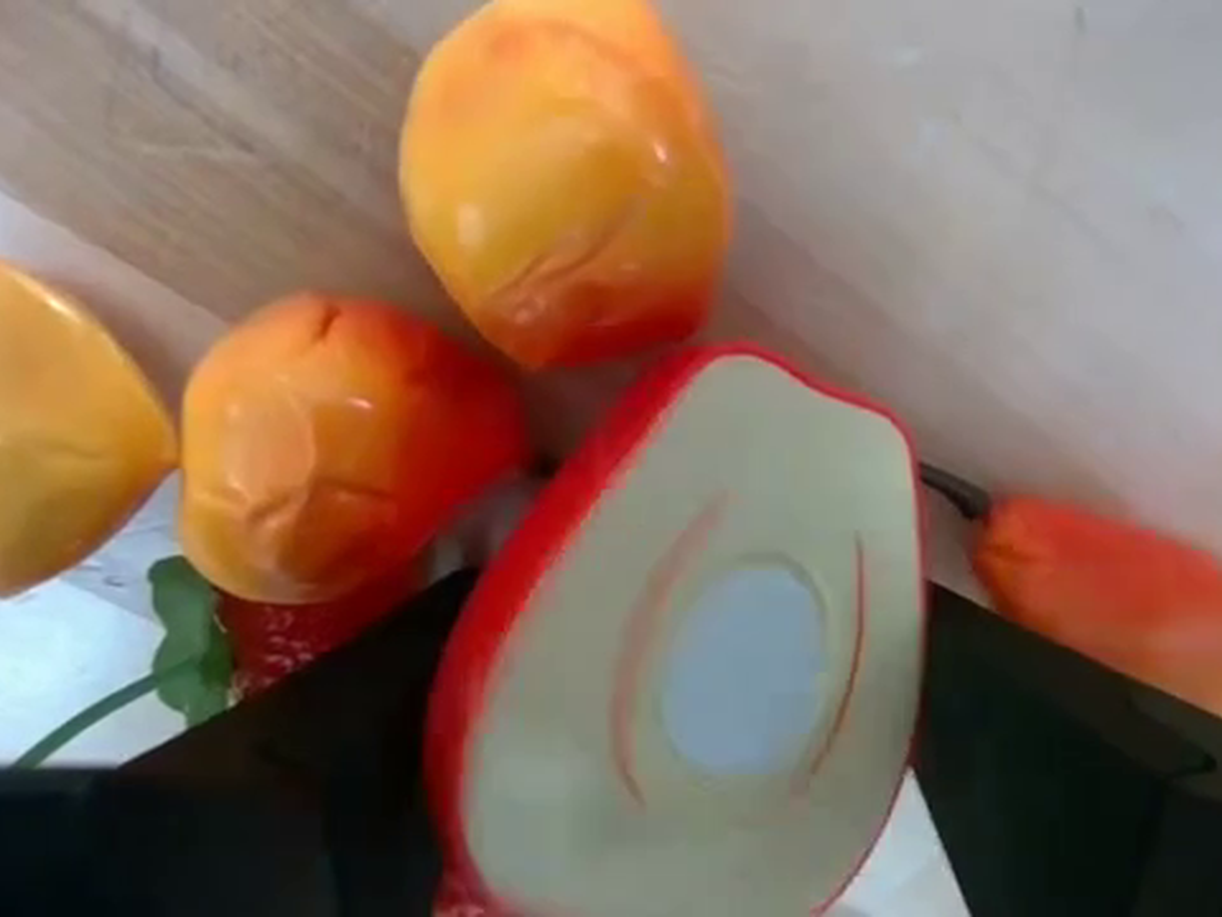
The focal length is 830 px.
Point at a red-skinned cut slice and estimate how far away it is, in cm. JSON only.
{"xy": [772, 798], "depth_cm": 7.9}
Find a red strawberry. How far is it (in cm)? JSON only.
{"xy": [281, 635], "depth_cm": 8.9}
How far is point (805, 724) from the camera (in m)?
0.080
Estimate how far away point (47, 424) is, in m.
0.071
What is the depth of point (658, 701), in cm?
7.3
